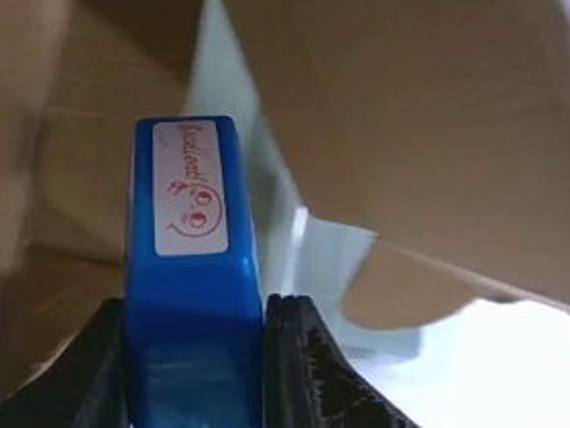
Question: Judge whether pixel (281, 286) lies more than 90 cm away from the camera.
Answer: No.

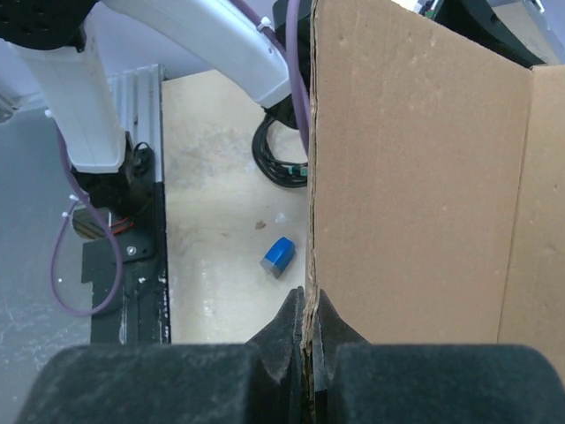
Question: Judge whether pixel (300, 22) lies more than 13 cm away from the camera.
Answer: Yes.

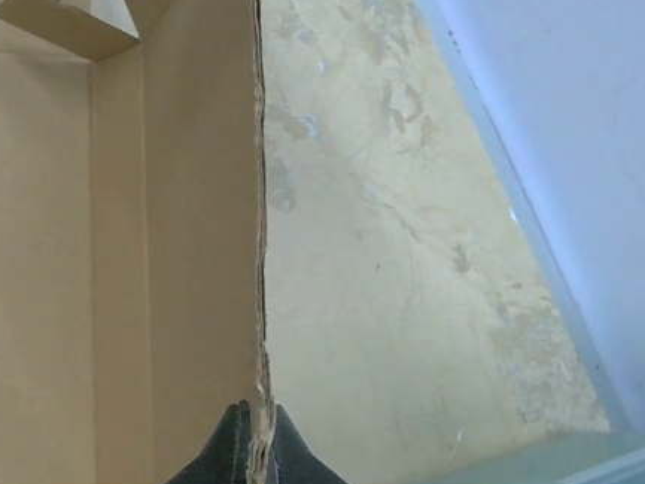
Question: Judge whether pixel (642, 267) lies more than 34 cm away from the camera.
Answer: Yes.

